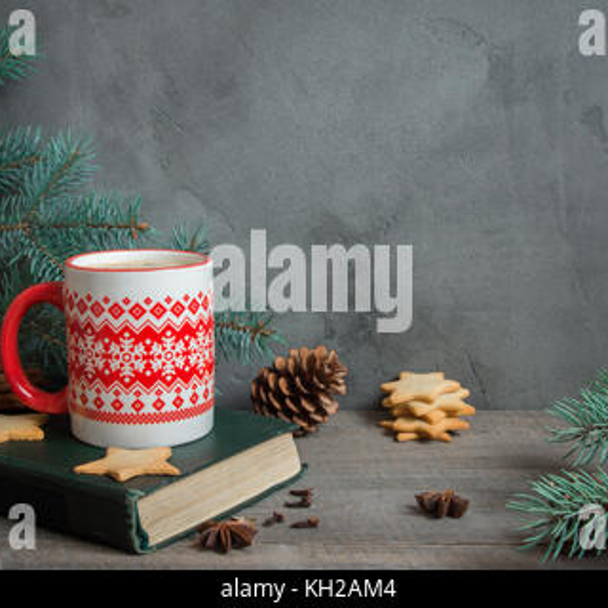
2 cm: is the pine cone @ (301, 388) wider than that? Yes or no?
yes
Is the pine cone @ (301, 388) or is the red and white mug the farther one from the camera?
the pine cone
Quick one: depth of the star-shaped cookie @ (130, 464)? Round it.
about 61 cm
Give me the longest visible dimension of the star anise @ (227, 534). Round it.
about 3 cm
